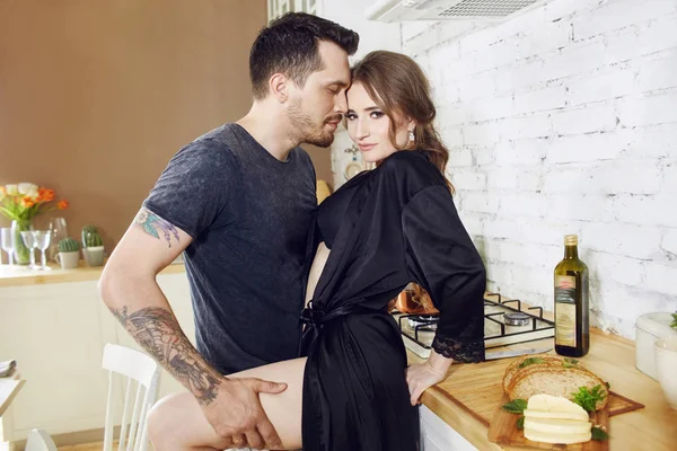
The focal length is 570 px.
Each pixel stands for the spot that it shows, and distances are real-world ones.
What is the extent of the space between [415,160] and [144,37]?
2.85 meters

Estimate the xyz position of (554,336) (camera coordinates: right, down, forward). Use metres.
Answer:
(0.54, 0.28, 1.45)

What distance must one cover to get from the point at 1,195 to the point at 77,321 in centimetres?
91

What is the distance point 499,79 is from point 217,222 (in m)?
1.09

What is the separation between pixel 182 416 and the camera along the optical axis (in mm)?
1136

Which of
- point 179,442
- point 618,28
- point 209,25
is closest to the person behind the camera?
point 179,442

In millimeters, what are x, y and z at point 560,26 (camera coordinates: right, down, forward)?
(615, -553, 1595)

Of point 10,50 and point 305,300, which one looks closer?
point 305,300

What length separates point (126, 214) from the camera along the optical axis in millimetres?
3590

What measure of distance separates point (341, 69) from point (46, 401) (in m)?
2.54

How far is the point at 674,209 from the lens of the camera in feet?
4.28

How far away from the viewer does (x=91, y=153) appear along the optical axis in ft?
11.5

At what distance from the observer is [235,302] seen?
54.5 inches

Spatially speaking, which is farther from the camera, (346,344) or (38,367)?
(38,367)

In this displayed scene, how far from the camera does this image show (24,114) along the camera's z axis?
11.2 ft

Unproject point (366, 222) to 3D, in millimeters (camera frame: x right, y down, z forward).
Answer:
(61, -6, 1262)

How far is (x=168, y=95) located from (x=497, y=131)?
7.82 feet

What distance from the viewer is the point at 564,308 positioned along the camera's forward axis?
138 cm

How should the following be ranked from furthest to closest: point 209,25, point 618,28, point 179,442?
point 209,25, point 618,28, point 179,442

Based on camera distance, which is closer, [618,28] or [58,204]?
[618,28]

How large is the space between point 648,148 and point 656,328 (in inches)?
17.3

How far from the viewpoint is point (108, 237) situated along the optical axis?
3588mm

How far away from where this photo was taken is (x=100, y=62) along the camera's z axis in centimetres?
350
